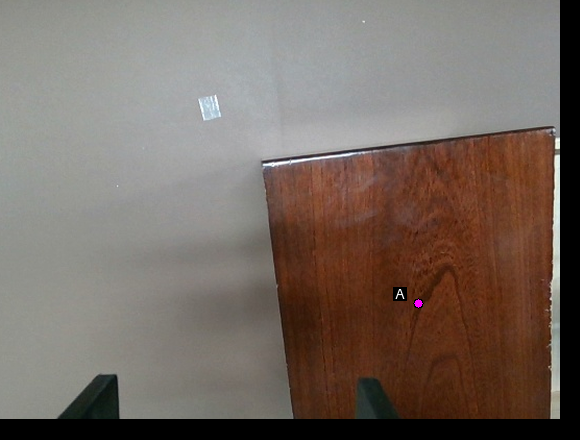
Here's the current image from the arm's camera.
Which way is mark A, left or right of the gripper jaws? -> Right.
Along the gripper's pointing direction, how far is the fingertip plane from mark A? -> 20.8 cm.
